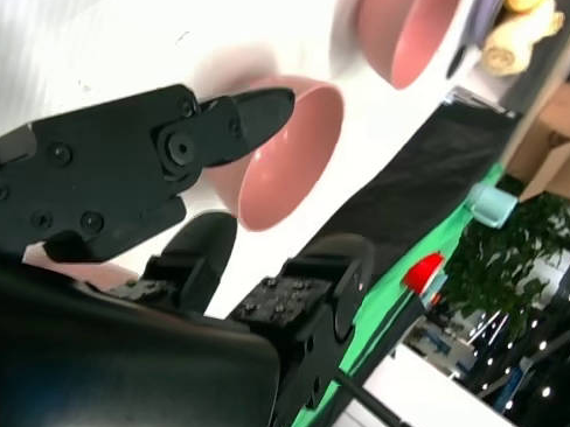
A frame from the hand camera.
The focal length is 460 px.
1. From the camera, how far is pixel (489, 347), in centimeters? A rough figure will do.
496
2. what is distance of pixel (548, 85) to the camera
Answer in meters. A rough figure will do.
1.49
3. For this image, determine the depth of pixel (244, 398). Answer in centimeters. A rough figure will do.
8
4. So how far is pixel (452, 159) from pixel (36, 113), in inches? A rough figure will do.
35
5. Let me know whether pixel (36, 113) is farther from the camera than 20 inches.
No
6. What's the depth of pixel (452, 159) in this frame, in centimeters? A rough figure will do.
99
